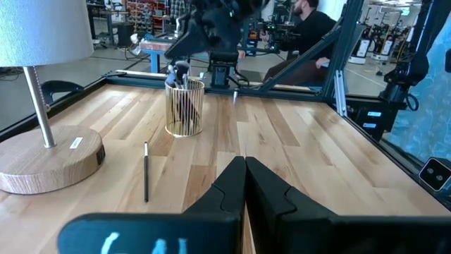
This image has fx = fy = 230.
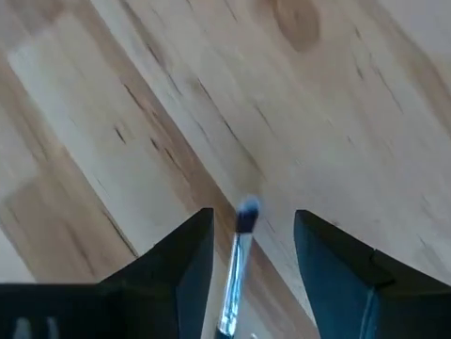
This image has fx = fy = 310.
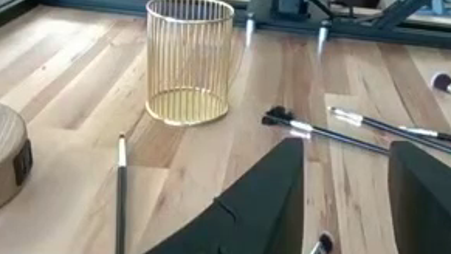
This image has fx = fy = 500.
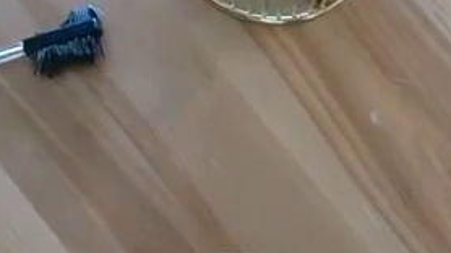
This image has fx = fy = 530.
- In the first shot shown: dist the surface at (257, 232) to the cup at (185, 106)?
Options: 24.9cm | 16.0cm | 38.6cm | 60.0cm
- 38.6cm
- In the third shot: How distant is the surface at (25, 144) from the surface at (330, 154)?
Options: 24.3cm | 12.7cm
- 24.3cm
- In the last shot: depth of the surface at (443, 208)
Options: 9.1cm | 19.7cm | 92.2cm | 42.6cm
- 19.7cm
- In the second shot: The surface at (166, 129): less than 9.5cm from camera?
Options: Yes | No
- No
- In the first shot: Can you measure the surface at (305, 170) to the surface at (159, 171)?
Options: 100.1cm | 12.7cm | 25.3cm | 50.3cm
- 25.3cm
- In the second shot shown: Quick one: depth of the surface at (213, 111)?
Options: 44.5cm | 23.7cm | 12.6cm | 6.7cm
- 12.6cm
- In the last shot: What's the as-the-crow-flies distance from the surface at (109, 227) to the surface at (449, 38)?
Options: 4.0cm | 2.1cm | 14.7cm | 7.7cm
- 14.7cm
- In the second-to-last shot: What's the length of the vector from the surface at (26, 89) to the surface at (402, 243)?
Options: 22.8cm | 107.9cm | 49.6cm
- 49.6cm
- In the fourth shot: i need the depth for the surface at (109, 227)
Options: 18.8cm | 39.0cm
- 18.8cm
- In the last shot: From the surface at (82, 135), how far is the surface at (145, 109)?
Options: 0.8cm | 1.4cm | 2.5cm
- 2.5cm
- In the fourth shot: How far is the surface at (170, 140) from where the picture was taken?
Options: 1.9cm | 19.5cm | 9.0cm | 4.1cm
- 19.5cm
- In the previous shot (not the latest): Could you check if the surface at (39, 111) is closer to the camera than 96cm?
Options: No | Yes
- Yes
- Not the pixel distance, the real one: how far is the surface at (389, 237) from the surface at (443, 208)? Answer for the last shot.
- 2.3cm
